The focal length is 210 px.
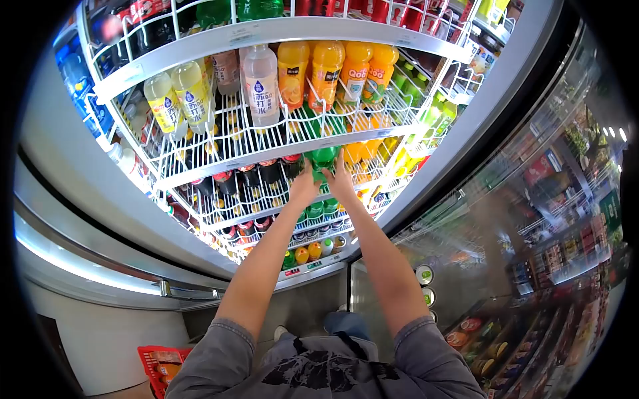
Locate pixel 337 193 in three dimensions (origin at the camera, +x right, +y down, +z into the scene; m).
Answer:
(0.029, -0.005, 0.504)

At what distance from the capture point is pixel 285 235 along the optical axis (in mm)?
404

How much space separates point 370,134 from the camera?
1.464 ft

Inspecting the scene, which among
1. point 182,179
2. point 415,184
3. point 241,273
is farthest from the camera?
point 415,184

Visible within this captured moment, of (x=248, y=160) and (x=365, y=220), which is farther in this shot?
(x=365, y=220)

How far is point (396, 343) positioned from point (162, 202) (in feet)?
1.907

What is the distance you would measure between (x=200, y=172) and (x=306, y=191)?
0.800 ft

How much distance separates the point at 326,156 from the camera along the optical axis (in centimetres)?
53.5

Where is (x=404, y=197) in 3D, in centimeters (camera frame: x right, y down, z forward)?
(25.2, 0.5, 62.0)

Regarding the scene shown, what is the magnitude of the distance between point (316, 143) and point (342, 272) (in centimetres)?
121.2

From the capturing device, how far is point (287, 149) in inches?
15.95

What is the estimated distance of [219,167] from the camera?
0.360 meters

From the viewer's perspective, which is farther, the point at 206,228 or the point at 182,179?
the point at 206,228

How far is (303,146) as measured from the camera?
1.353 feet

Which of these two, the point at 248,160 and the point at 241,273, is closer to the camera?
the point at 241,273

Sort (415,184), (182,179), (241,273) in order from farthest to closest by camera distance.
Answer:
(415,184), (182,179), (241,273)

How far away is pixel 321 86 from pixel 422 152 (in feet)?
1.437

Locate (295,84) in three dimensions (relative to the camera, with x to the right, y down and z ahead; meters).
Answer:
(-0.065, -0.237, 0.391)

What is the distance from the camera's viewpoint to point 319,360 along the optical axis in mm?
325

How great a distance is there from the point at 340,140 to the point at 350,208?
0.154 metres

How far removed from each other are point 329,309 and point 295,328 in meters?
0.317

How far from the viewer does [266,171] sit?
616 millimetres

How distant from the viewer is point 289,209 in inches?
17.25
